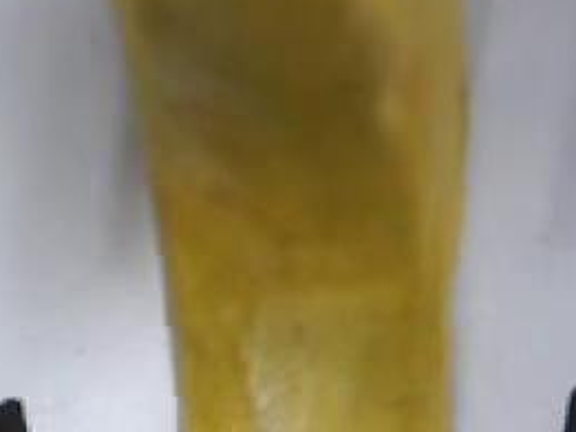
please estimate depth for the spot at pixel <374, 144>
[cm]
Maybe 12.5 cm.
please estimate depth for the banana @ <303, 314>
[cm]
Maybe 13.0 cm.
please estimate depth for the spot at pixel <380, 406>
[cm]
Maybe 13.4 cm.
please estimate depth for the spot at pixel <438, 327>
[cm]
Maybe 13.4 cm.
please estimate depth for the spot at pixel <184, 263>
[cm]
Maybe 13.8 cm.
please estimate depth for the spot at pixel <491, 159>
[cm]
Maybe 16.0 cm.
